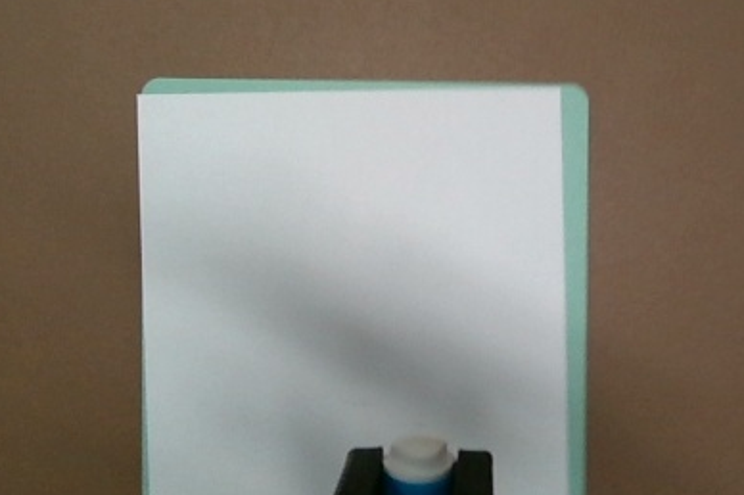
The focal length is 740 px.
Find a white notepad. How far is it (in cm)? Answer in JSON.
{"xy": [367, 248], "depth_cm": 37.2}
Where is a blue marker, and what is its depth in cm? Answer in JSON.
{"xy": [418, 463], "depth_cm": 15.0}
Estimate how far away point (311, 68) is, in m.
0.370
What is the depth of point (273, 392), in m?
0.371
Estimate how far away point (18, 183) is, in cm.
36.3
